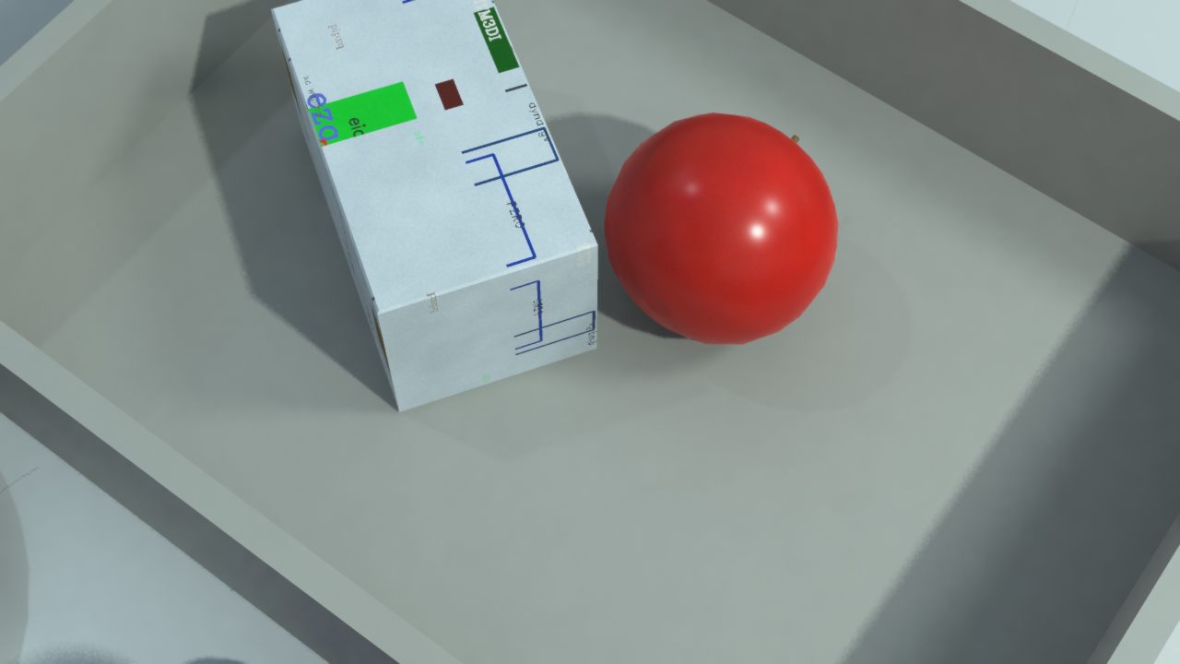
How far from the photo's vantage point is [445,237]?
0.528 m

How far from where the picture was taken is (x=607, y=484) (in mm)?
566

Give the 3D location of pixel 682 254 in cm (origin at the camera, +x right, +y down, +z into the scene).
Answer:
(2.9, -2.5, 53.3)

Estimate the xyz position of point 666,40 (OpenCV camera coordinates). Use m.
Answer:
(0.030, -0.113, 0.653)

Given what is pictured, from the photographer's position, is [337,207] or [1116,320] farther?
[1116,320]

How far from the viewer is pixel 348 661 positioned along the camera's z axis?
0.514 metres

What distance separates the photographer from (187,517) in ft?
1.648

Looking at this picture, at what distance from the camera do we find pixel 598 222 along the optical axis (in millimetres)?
614

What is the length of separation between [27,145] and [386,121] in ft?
0.420

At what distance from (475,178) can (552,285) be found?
0.042 m

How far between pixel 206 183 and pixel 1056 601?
33.3cm

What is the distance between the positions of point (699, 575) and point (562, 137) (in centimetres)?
17.8

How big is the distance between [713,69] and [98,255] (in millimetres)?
238

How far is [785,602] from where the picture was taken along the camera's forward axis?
547mm

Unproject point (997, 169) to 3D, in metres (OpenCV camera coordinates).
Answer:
(0.150, -0.060, 0.625)

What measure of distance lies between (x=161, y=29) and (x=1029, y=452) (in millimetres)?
337

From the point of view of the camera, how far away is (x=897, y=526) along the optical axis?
559 millimetres

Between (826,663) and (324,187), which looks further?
(324,187)

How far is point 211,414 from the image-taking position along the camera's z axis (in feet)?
1.895

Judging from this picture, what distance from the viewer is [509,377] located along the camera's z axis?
585mm
